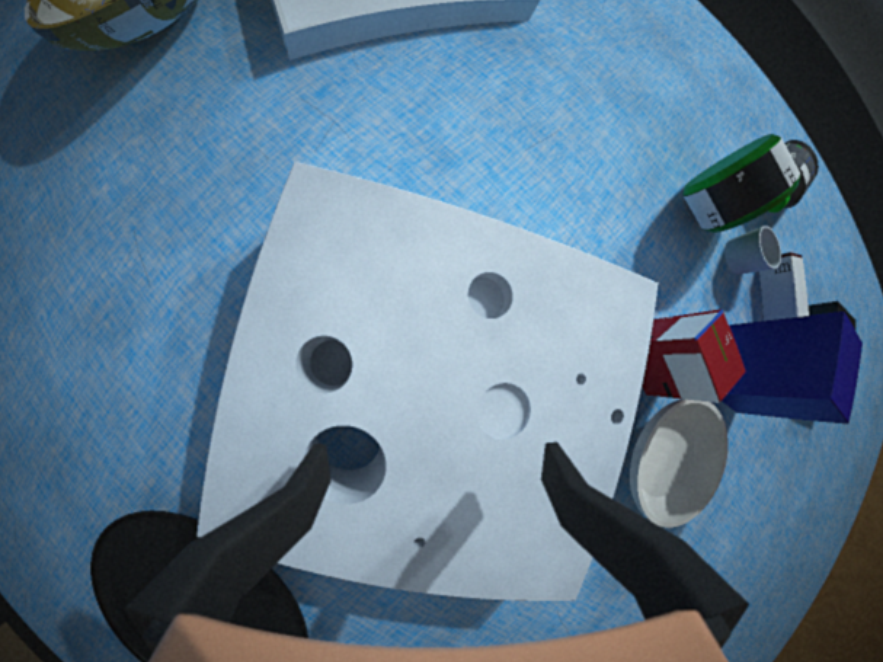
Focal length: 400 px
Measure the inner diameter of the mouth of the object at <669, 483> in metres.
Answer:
0.074
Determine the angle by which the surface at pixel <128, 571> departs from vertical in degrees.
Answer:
90
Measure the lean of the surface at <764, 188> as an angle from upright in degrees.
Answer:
48
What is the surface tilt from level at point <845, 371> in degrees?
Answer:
0
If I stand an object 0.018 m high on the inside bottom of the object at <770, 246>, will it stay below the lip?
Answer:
yep
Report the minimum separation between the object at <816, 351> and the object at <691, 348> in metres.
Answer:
0.043
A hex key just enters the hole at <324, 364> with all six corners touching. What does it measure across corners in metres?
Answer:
0.021
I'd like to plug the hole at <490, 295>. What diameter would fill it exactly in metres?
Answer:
0.019
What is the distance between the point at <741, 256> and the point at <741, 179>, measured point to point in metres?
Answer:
0.079
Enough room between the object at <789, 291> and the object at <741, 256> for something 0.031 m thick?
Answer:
nope
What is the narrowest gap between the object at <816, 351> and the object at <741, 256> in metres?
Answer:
0.040
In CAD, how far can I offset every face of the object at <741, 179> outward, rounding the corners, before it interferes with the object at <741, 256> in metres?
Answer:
0.019
